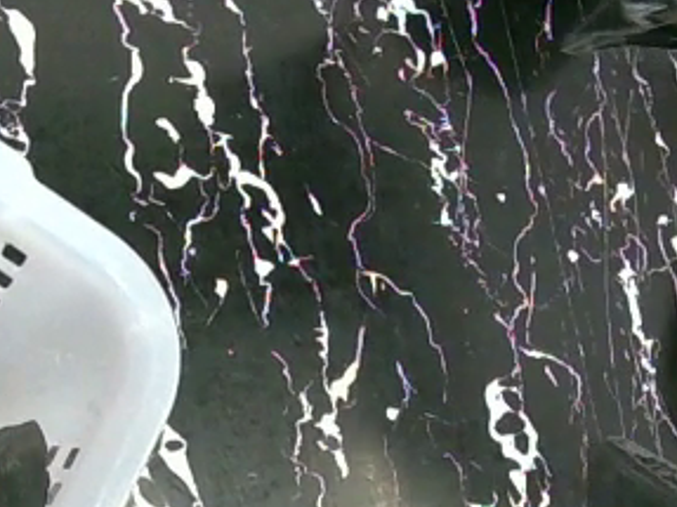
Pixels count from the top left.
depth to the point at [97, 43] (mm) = 374
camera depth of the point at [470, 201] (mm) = 441
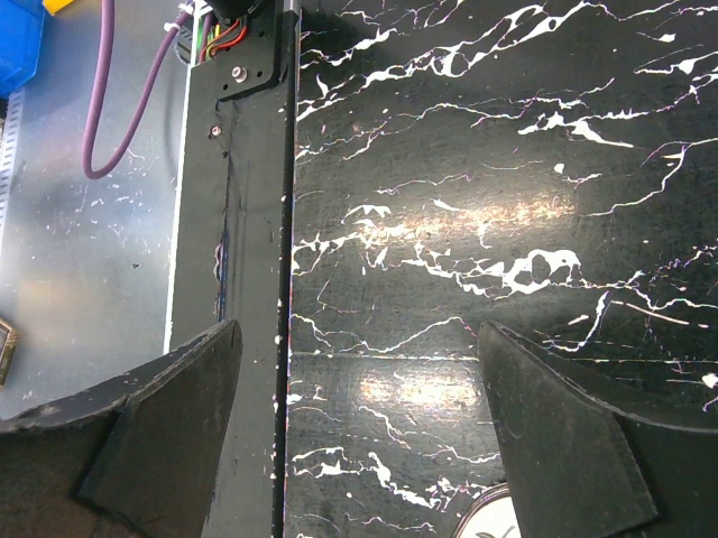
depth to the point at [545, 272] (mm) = 258
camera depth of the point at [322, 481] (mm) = 303
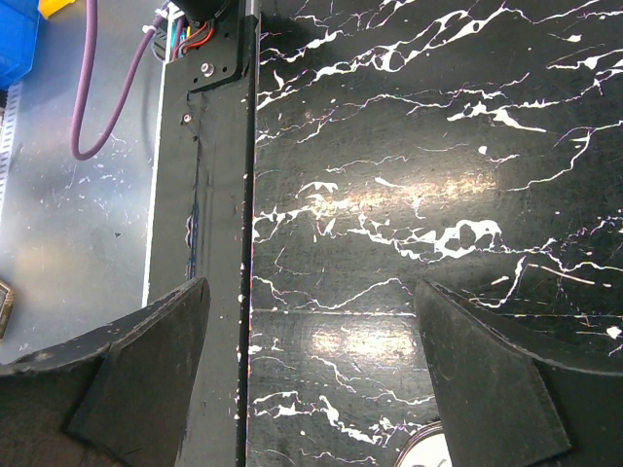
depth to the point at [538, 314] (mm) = 234
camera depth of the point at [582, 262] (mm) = 228
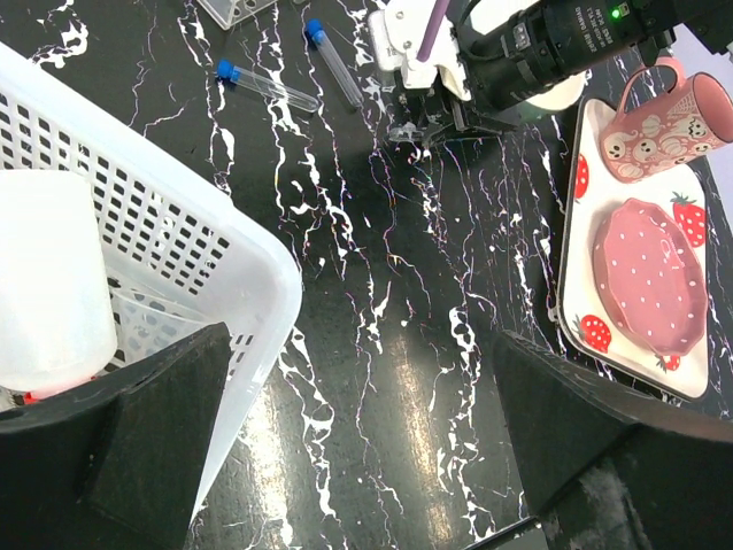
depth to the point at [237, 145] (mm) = 365
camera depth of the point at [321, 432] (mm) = 342
